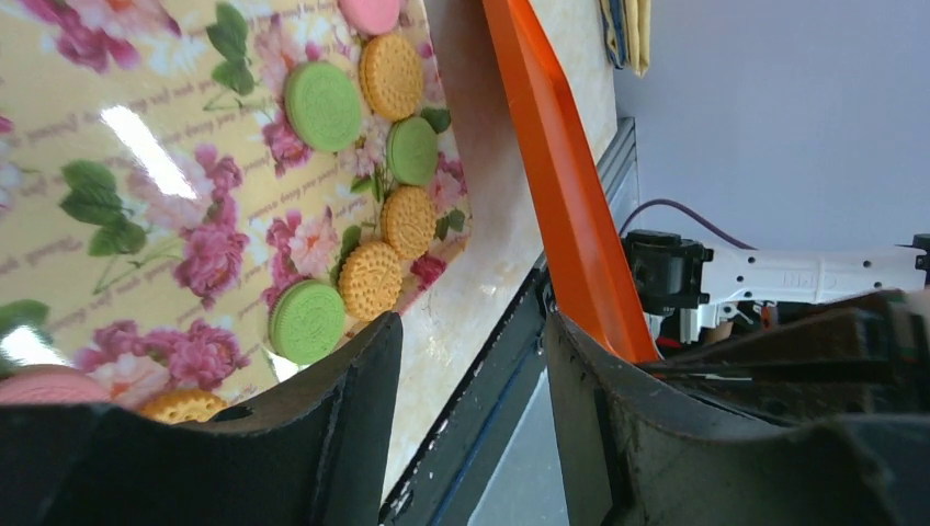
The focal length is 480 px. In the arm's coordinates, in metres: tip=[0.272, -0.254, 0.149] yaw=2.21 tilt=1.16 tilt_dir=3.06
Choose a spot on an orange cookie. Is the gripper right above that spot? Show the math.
Orange cookie: at (370, 276)
Where the gripper would land: (238, 286)
Offset right in the image ≈ 0.076 m
Offset up in the image ≈ -0.004 m
Image right, in the arm's axes = (cos(yaw), sin(yaw)) = (cos(2.21), sin(2.21)) = (-0.597, 0.803)
Image up, in the arm's axes = (-sin(yaw), cos(yaw)) = (-0.803, -0.597)
Move = offset right · image right + offset up · image up = 0.076 · (-0.597, 0.803) + (-0.004) · (-0.803, -0.597) = (-0.042, 0.063) m
Goal = tip + move = (0.272, -0.254) + (-0.042, 0.063) = (0.230, -0.191) m
Length of the move = √((-0.042)² + 0.063²) = 0.076 m
Lined up (within 0.02 m)? 0.076 ≥ 0.02, so no
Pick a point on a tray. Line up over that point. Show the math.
Tray: at (176, 210)
Where the gripper would land: (238, 286)
Offset right in the image ≈ -0.027 m
Offset up in the image ≈ 0.035 m
Image right, in the arm's axes = (cos(yaw), sin(yaw)) = (cos(2.21), sin(2.21)) = (-0.597, 0.803)
Image up, in the arm's axes = (-sin(yaw), cos(yaw)) = (-0.803, -0.597)
Move = offset right · image right + offset up · image up = -0.027 · (-0.597, 0.803) + 0.035 · (-0.803, -0.597) = (-0.012, -0.043) m
Goal = tip + move = (0.272, -0.254) + (-0.012, -0.043) = (0.260, -0.297) m
Length of the move = √((-0.012)² + (-0.043)²) = 0.045 m
Already lined up (within 0.02 m)? 0.045 ≥ 0.02, so no
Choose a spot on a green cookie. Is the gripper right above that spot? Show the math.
Green cookie: at (320, 98)
Where the gripper would land: (238, 286)
Offset right in the image ≈ 0.040 m
Offset up in the image ≈ 0.091 m
Image right, in the arm's axes = (cos(yaw), sin(yaw)) = (cos(2.21), sin(2.21)) = (-0.597, 0.803)
Image up, in the arm's axes = (-sin(yaw), cos(yaw)) = (-0.803, -0.597)
Move = offset right · image right + offset up · image up = 0.040 · (-0.597, 0.803) + 0.091 · (-0.803, -0.597) = (-0.097, -0.022) m
Goal = tip + move = (0.272, -0.254) + (-0.097, -0.022) = (0.175, -0.276) m
Length of the move = √((-0.097)² + (-0.022)²) = 0.099 m
Lined up (within 0.02 m)? 0.099 ≥ 0.02, so no
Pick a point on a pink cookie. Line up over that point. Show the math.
Pink cookie: at (376, 21)
Where the gripper would land: (238, 286)
Offset right in the image ≈ 0.082 m
Offset up in the image ≈ 0.142 m
Image right, in the arm's axes = (cos(yaw), sin(yaw)) = (cos(2.21), sin(2.21)) = (-0.597, 0.803)
Image up, in the arm's axes = (-sin(yaw), cos(yaw)) = (-0.803, -0.597)
Move = offset right · image right + offset up · image up = 0.082 · (-0.597, 0.803) + 0.142 · (-0.803, -0.597) = (-0.163, -0.019) m
Goal = tip + move = (0.272, -0.254) + (-0.163, -0.019) = (0.109, -0.273) m
Length of the move = √((-0.163)² + (-0.019)²) = 0.164 m
Already lined up (within 0.02 m)? 0.164 ≥ 0.02, so no
